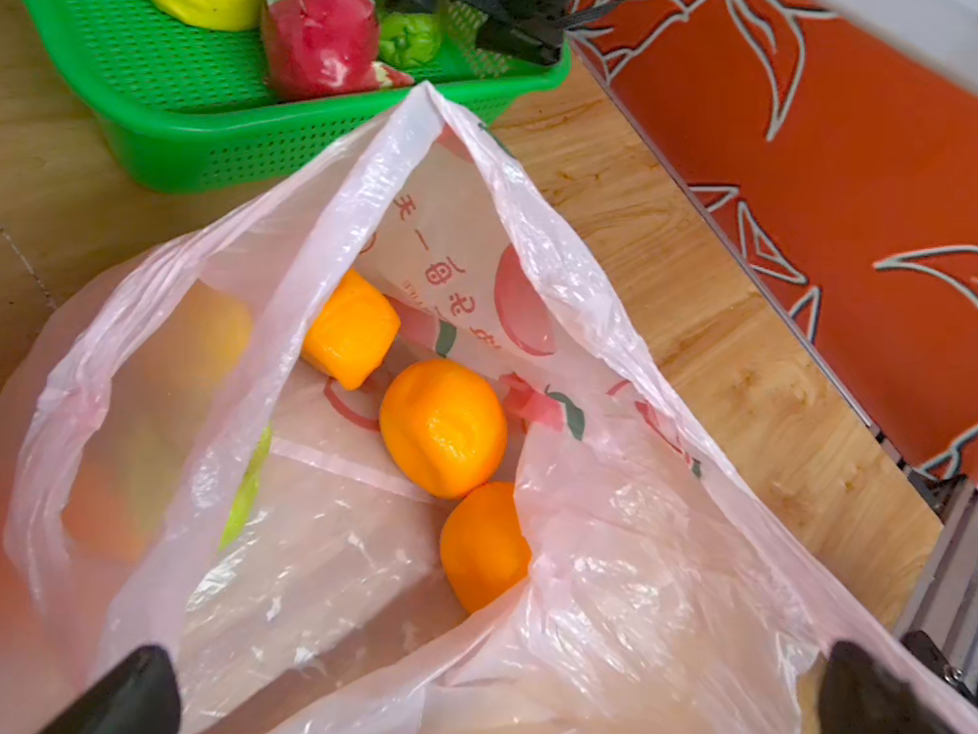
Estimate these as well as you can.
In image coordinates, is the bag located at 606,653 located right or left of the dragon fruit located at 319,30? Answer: right
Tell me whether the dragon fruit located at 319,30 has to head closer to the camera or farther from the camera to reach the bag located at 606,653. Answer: closer
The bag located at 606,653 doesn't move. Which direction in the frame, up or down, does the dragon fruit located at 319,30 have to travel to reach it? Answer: down
